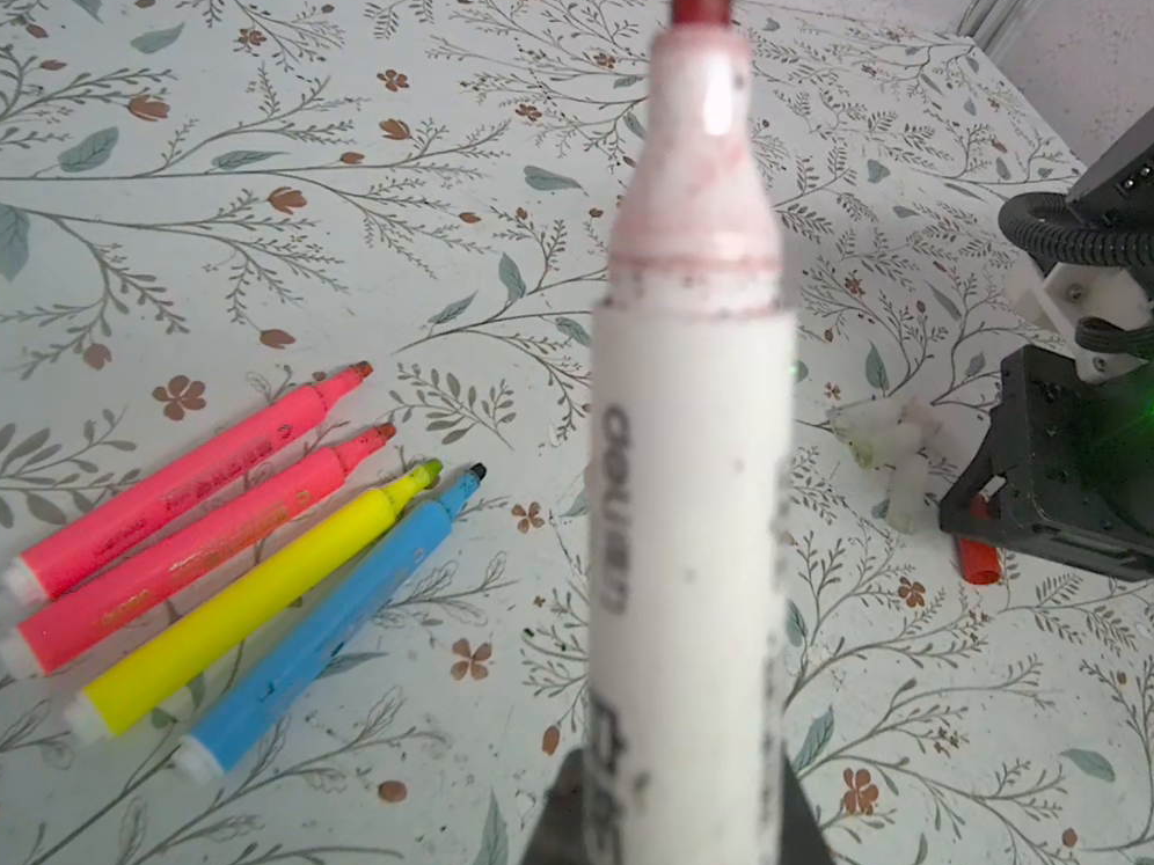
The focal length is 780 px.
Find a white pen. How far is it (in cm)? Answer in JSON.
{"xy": [696, 442], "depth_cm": 5.2}
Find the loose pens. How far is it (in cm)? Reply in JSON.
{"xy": [236, 572], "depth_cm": 25.1}
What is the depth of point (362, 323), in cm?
32.5
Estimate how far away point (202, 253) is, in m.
0.317
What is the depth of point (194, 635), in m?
0.226
